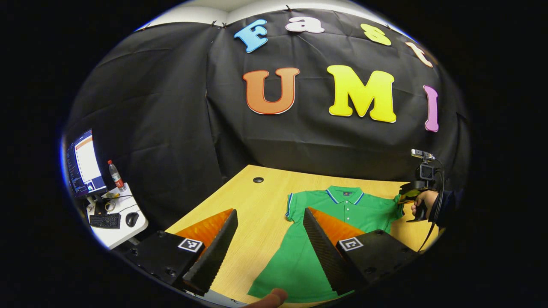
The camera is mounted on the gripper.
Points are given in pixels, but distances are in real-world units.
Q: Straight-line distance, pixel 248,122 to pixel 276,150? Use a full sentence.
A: The real-world distance between pixel 248,122 and pixel 276,150 is approximately 9.0 inches.
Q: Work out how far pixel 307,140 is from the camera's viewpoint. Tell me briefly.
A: Looking through the camera, pixel 307,140 is about 25.3 inches away.
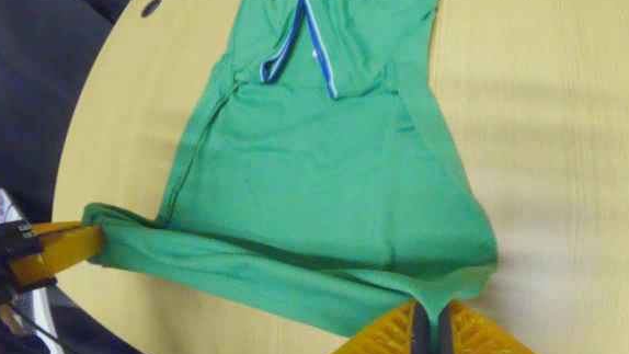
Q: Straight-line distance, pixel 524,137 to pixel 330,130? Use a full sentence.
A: The real-world distance between pixel 524,137 and pixel 330,130 is approximately 6.6 inches.
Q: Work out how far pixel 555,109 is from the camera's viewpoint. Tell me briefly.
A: Looking through the camera, pixel 555,109 is about 9.4 inches away.
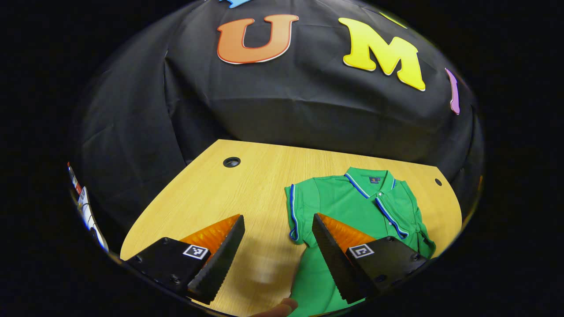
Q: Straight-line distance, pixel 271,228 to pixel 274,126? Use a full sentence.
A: The real-world distance between pixel 271,228 and pixel 274,126 is approximately 13.9 inches.
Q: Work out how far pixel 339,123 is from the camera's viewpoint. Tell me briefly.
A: Looking through the camera, pixel 339,123 is about 16.0 inches away.
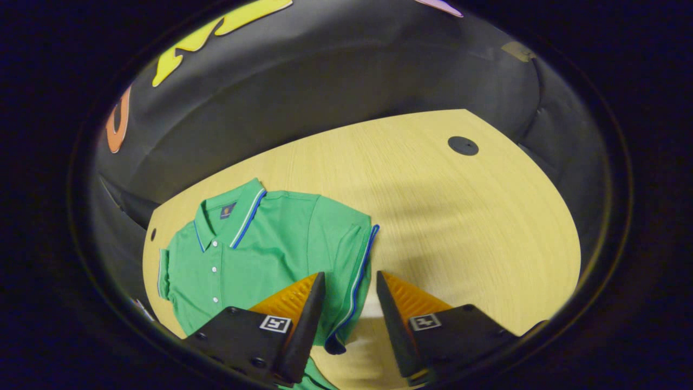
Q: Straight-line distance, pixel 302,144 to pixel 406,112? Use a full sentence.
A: The real-world distance between pixel 302,144 and pixel 406,112 is approximately 9.5 inches.
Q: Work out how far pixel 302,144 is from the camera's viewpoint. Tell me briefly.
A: Looking through the camera, pixel 302,144 is about 12.6 inches away.
